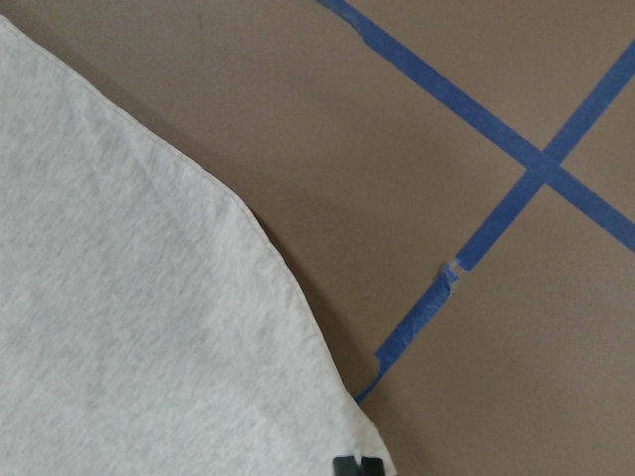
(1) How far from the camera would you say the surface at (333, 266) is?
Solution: Roughly 22.3 cm.
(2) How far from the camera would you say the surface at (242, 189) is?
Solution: Roughly 22.7 cm.
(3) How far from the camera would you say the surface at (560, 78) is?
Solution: Roughly 21.0 cm.
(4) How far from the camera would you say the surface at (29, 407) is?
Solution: Roughly 24.0 cm.
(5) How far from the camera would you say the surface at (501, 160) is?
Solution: Roughly 21.4 cm.
